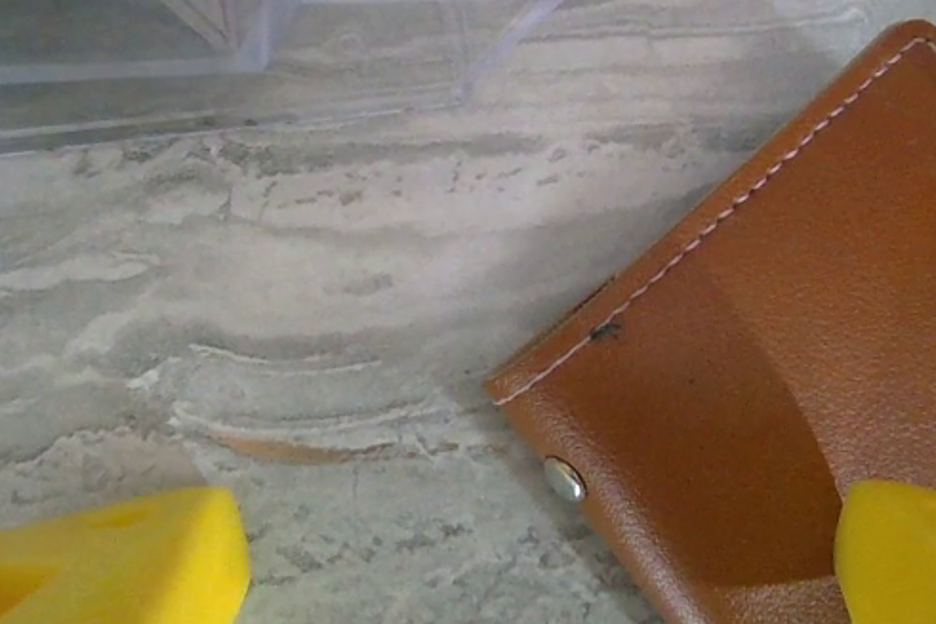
Input: If we only count the gripper's forward direction, how far is the wallet at pixel column 860, row 298 from the fingertips in mm?
Output: Still 14 millimeters.
Input: How big a vertical shift, in the end effector's frame, aims the gripper at the wallet at pixel column 860, row 298 in mm?
Output: 24 millimeters up in the tool frame.
Input: so is the wallet at pixel column 860, row 298 left of the tool tip or what
Reply YES or NO.
Output: NO
